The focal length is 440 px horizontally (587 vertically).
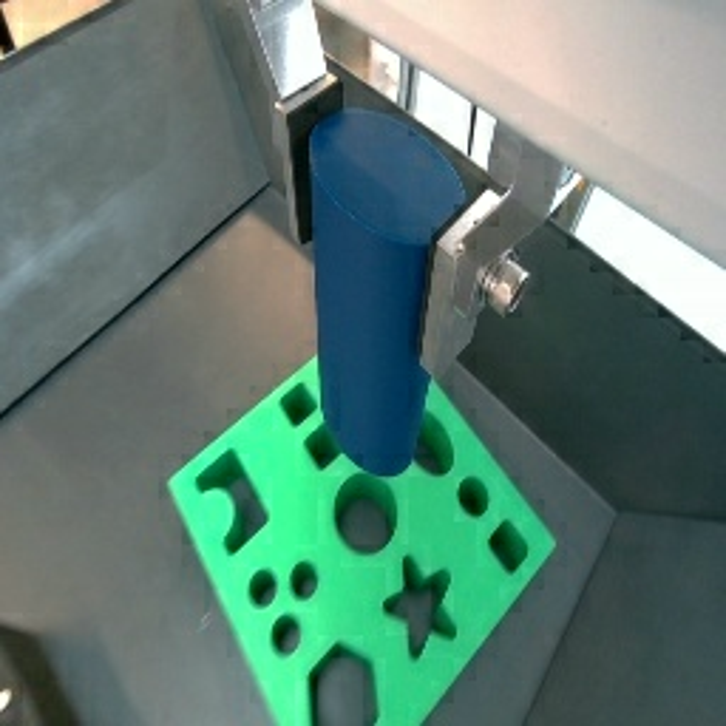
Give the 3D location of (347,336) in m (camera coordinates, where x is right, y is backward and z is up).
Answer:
(-0.002, -0.147, 0.007)

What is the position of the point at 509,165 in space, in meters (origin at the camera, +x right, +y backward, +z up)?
(0.035, -0.100, 0.033)

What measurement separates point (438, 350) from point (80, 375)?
458 millimetres

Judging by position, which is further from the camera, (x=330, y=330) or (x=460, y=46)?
(x=330, y=330)

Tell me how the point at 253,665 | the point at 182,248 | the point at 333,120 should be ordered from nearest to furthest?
1. the point at 333,120
2. the point at 253,665
3. the point at 182,248

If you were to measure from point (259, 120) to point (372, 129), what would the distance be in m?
0.460

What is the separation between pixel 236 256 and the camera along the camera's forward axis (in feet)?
1.759

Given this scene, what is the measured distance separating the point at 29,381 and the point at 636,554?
59.2 centimetres

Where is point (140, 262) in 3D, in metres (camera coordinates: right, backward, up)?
(-0.245, -0.504, 0.086)

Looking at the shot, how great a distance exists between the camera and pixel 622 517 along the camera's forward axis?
1.340ft

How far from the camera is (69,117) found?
0.466 meters

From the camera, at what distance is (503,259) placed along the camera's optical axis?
4.39 inches

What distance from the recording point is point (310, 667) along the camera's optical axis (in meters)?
0.318

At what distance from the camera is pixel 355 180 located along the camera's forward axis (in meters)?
0.130

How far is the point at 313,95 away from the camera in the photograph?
0.465 feet

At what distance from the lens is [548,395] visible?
0.425 m

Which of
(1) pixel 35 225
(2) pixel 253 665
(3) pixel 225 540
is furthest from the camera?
(1) pixel 35 225

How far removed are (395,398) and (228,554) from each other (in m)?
0.242

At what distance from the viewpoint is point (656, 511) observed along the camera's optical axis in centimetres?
39.2

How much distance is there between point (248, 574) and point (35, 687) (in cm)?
16.1

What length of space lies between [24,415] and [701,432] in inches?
24.24

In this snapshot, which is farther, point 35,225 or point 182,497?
point 35,225

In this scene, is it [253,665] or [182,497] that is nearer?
[253,665]
